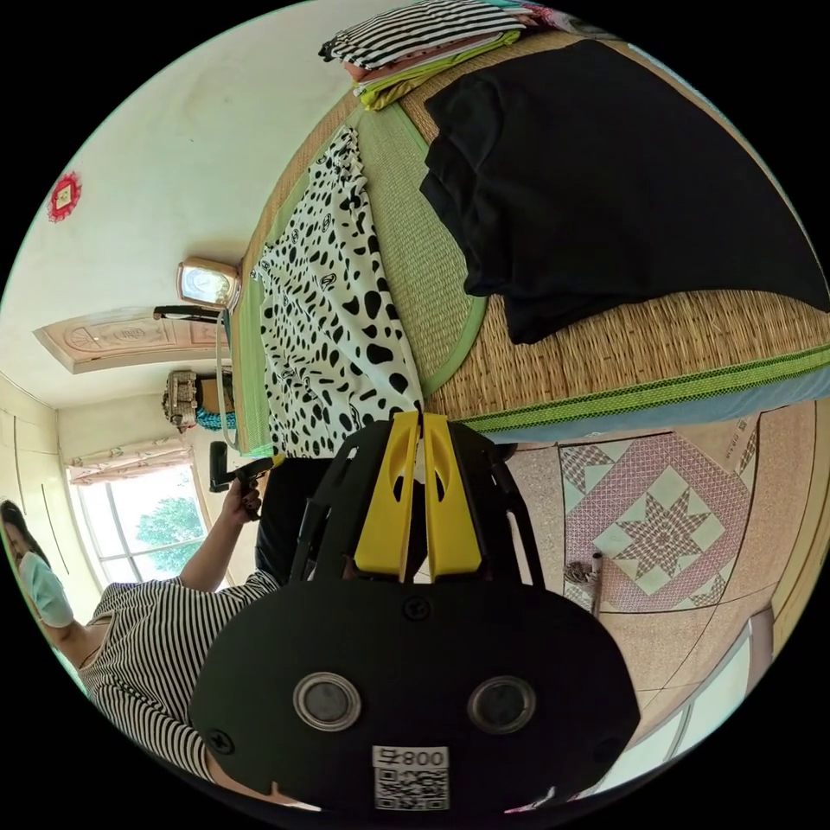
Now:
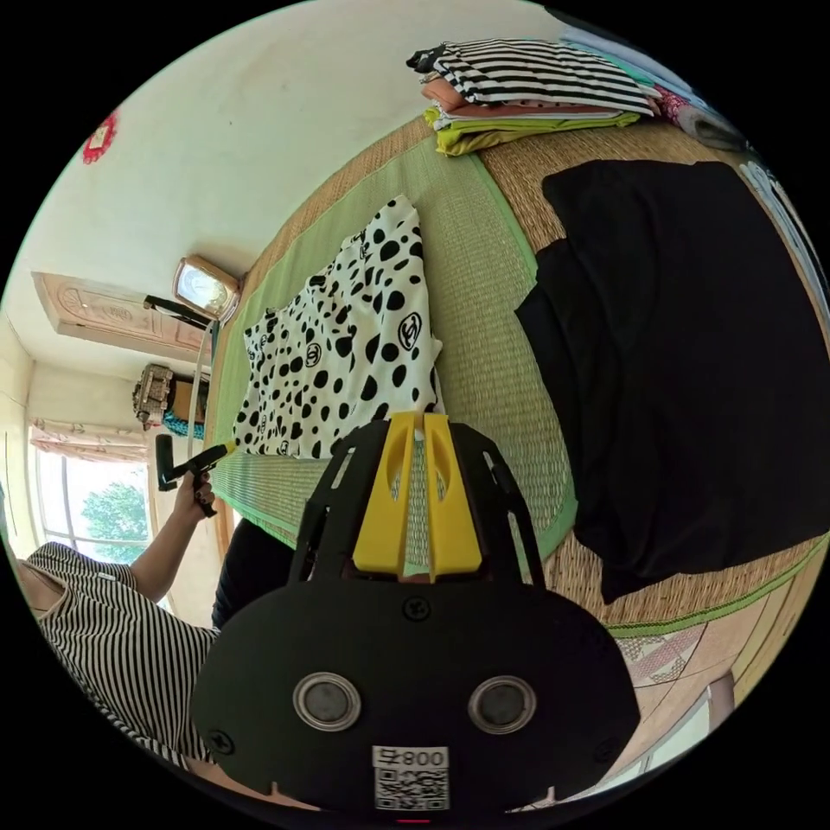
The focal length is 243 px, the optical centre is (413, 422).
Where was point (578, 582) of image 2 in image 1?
[508, 358]
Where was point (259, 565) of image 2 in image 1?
[290, 489]
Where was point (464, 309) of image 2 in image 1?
[392, 206]
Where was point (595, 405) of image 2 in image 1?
[467, 214]
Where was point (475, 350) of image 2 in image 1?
[401, 227]
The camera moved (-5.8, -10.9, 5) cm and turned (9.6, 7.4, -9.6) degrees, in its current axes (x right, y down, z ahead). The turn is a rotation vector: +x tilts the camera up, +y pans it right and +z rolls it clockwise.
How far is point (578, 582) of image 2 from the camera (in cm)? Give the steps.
Match in image 1: (508, 358)
Lens distortion: too large to triangulate
Depth ~ 11.3 cm
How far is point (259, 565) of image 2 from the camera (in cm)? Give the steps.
Match in image 1: (290, 489)
Lens distortion: too large to triangulate
Depth ~ 37.2 cm
